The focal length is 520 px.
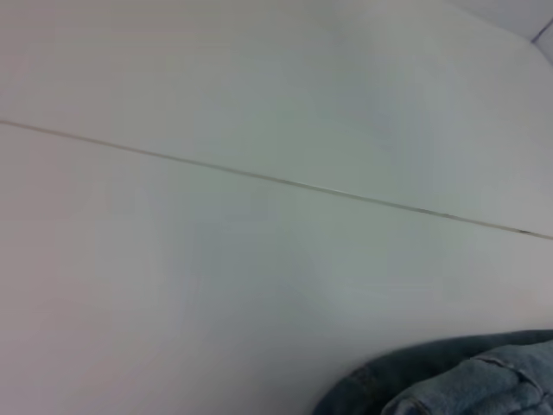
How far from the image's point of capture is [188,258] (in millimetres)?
303

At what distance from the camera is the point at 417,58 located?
2.233 feet

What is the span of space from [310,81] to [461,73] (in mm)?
313

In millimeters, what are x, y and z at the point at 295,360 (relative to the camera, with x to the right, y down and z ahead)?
(14, 82, 290)

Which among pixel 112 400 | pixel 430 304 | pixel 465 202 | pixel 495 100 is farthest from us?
pixel 495 100

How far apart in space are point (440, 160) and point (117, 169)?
33.3 cm

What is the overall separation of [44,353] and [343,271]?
19.4cm

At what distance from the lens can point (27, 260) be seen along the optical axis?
10.14 inches

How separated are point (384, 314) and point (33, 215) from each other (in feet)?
0.723

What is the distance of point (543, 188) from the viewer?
1.969 feet

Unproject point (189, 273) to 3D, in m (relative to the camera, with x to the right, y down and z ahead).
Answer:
(-0.045, 0.036, 0.296)

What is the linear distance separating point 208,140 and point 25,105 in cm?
11.9

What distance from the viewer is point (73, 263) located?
0.879 feet

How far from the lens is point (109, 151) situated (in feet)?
1.075

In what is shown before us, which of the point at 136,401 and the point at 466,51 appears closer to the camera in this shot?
the point at 136,401

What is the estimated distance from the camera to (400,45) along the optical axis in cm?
68.2

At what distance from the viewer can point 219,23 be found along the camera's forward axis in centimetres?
49.5

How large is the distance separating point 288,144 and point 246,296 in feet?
0.518

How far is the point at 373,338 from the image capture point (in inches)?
12.90

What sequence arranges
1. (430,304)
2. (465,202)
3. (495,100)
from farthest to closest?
(495,100)
(465,202)
(430,304)

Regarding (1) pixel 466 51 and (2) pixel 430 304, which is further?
(1) pixel 466 51

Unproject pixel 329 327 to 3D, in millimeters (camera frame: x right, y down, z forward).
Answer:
(36, 70, 317)

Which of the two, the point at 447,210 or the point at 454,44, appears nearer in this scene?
the point at 447,210
